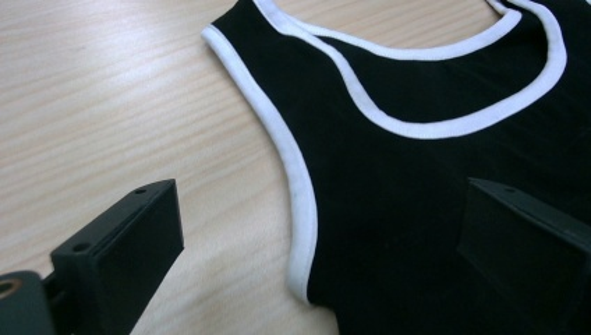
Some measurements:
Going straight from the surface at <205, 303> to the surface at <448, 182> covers 12 cm.
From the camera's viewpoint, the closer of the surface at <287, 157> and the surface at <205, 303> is the surface at <205, 303>.
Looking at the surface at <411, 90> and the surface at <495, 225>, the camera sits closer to the surface at <495, 225>.
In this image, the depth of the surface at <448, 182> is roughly 15 cm.
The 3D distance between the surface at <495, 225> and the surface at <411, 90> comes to 12 cm.
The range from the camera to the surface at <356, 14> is 22 cm.
